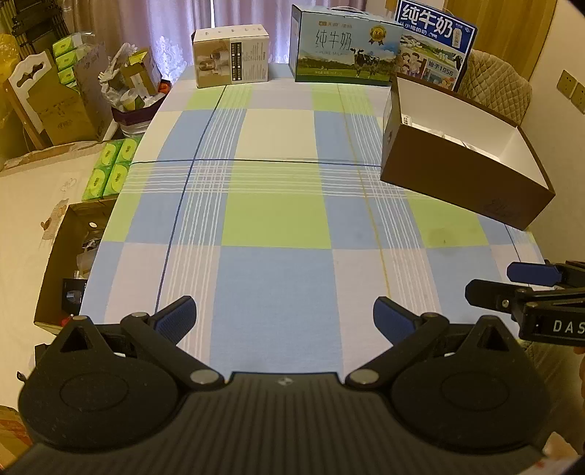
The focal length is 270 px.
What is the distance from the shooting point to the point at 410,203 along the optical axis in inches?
16.60

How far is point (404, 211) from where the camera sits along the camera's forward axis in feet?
1.346

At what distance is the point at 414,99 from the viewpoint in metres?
0.514

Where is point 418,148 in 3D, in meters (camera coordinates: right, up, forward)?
(0.202, 0.131, 0.366)

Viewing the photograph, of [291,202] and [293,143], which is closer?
[291,202]

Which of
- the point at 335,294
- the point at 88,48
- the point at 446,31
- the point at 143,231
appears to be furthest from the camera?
the point at 88,48

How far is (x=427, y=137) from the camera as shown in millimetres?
346

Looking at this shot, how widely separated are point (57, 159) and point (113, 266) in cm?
98.4

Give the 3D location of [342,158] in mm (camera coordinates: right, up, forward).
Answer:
(101, 135, 472)

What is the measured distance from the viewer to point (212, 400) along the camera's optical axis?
5.1cm

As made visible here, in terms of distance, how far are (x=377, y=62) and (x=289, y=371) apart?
28.88 inches

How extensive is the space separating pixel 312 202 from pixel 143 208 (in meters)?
0.264

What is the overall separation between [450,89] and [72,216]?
111.5 cm

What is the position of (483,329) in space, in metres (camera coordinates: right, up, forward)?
(0.066, -0.032, 0.069)

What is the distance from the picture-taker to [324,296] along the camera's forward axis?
32.4cm

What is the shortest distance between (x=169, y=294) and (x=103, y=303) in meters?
0.100

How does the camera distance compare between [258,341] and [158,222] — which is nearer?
[258,341]

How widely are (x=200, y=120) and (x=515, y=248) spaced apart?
680 mm

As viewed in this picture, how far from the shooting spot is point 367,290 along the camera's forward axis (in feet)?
1.086

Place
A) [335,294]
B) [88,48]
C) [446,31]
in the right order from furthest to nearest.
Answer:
[88,48], [446,31], [335,294]

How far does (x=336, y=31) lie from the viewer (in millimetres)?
518

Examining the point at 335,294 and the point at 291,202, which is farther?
the point at 291,202

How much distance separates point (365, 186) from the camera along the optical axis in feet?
1.432
